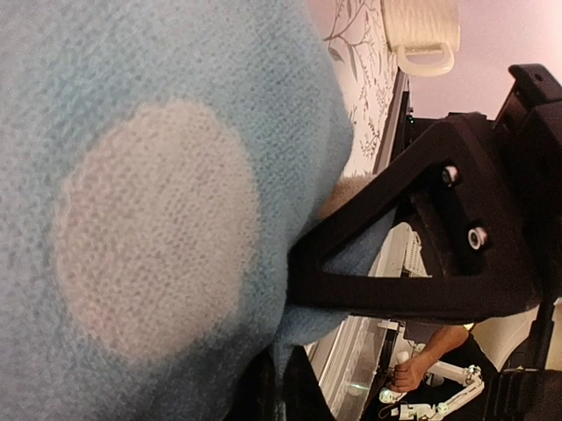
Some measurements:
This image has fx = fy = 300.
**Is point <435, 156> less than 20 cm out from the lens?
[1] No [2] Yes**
[2]

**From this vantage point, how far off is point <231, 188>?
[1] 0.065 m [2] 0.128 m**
[1]

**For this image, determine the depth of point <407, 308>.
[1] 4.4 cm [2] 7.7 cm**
[2]

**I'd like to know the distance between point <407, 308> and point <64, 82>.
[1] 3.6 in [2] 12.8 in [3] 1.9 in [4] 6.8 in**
[1]

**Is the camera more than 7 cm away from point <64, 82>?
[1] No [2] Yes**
[1]

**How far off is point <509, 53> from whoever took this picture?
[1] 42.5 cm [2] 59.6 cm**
[1]

